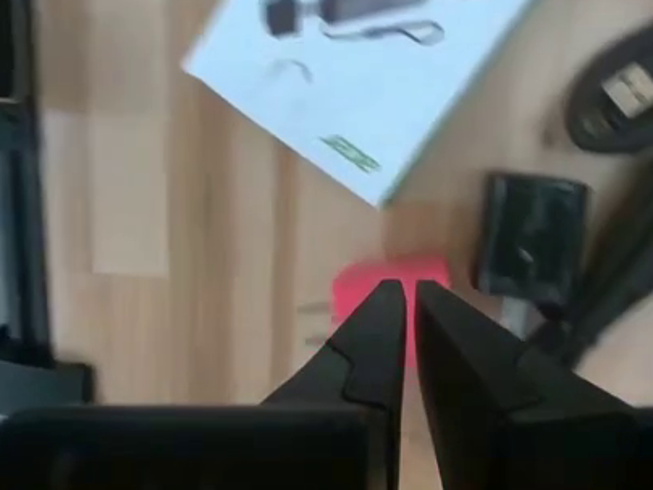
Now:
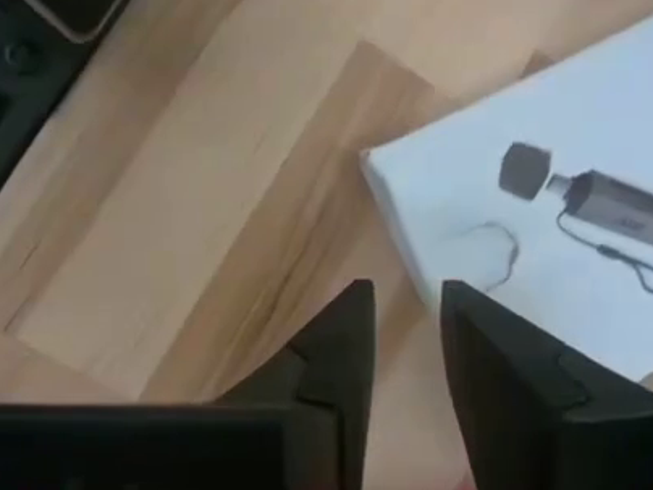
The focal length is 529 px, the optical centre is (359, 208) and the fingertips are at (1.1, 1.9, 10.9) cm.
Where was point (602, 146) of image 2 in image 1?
out of view
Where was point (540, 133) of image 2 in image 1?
out of view
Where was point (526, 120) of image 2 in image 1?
out of view
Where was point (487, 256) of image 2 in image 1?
[288, 84]
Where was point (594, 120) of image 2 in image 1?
out of view
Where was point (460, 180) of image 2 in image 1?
[247, 47]
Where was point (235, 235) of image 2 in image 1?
[165, 163]
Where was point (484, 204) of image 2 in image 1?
[268, 53]
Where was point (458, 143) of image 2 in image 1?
[231, 24]
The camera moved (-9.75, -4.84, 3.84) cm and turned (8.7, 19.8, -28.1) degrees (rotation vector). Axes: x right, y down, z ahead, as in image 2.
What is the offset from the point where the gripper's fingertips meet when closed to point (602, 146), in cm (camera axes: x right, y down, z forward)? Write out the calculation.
In image 1: out of view, so can't triangulate
Depth ≈ 13.6 cm
Right of the camera = (x - centre x) * depth / focal length = (602 - 359) * 13.6 / 529 = 6.2 cm
Down from the camera = (y - centre y) * depth / focal length = (146 - 208) * 13.6 / 529 = -1.6 cm
From the fingertips = (right, down, depth) - fingertips = (6.2, -1.6, 13.6) - (1.1, 1.9, 10.9) = (5.1, -3.5, 2.7) cm
If I closed now, would that point be between the fingertips? no
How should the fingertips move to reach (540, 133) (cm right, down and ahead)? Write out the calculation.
In image 1: out of view, so can't triangulate
Depth ≈ 13.4 cm
Right of the camera = (x - centre x) * depth / focal length = (540 - 359) * 13.4 / 529 = 4.6 cm
Down from the camera = (y - centre y) * depth / focal length = (133 - 208) * 13.4 / 529 = -1.9 cm
From the fingertips = (right, down, depth) - fingertips = (4.6, -1.9, 13.4) - (1.1, 1.9, 10.9) = (3.5, -3.8, 2.5) cm
If I closed now, would that point be between the fingertips? no
